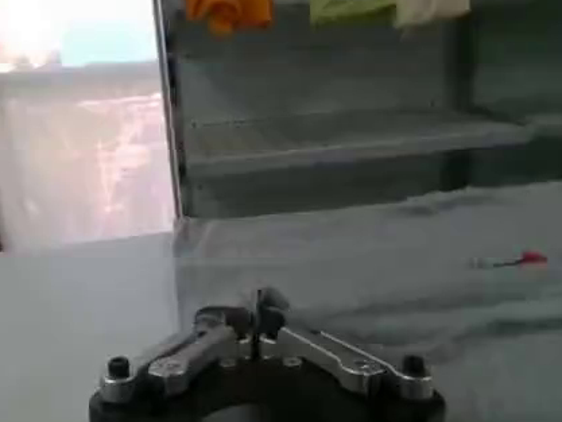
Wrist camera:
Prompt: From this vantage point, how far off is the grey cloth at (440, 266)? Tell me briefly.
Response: Roughly 0.41 m from the viewpoint.

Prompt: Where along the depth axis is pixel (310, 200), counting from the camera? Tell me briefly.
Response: I'd estimate 1.50 m.

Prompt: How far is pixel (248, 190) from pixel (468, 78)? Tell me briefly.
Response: roughly 0.78 m

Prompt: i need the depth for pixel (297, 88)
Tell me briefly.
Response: 1.40 m.

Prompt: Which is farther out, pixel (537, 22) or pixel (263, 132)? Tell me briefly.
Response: The more distant is pixel (537, 22).

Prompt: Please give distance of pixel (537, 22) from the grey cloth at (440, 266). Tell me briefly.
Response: It comes to 1.38 m.

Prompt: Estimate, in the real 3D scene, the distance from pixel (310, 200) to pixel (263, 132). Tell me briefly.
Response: Just about 0.35 m.

